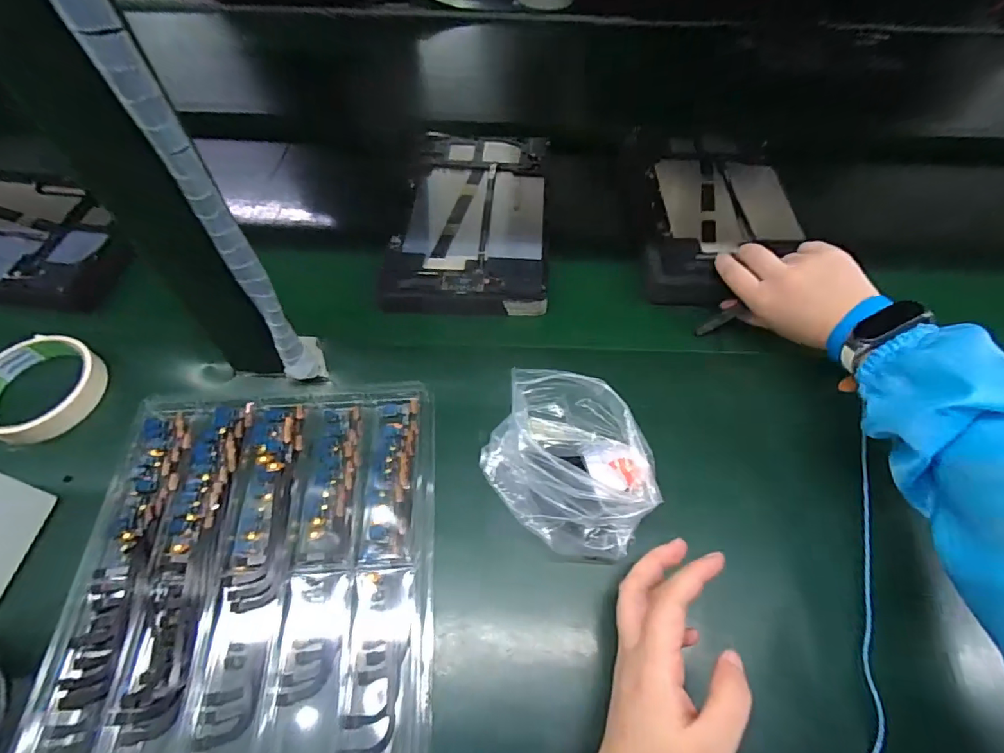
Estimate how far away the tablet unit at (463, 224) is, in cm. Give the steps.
Opposite edges: (463, 138), (463, 314)
True size ≈ 17.8 cm
Size in pixels = 314 - 138 = 176 px
Focal length ≈ 490 px
Distance from the camera = focal length × true size / size in pixels = 490 × 17.8 / 176 = 49.6 cm
